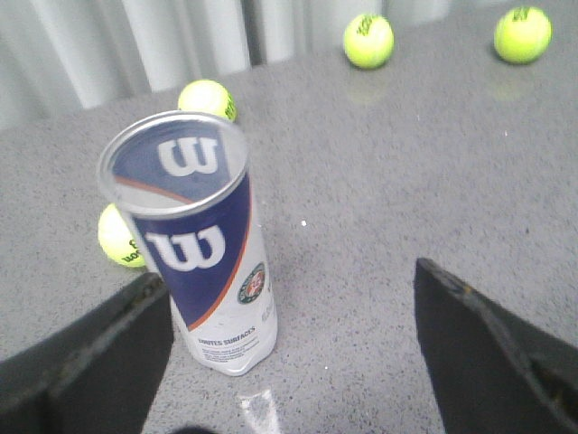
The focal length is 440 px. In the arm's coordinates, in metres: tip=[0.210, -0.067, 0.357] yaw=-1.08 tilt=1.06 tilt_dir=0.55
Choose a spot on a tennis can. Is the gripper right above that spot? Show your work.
Tennis can: pixel (209, 261)
Where the gripper would land: below the picture
Offset right in the picture ~ -0.046 m
Offset up in the picture ~ 0.072 m
Picture right, in the arm's axes = (cos(yaw), sin(yaw)) = (cos(-1.08), sin(-1.08)) = (0.471, -0.882)
Picture up, in the arm's axes = (-sin(yaw), cos(yaw)) = (0.882, 0.471)
Move = offset right * picture right + offset up * picture up = -0.046 * (0.471, -0.882) + 0.072 * (0.882, 0.471) = (0.042, 0.074) m
Target = tip + move = (0.210, -0.067) + (0.042, 0.074) = (0.252, 0.007) m
Distance to move = sqrt(0.042**2 + 0.074**2) = 0.085 m
Lined up (within 0.02 m)? 0.085 >= 0.02, so no
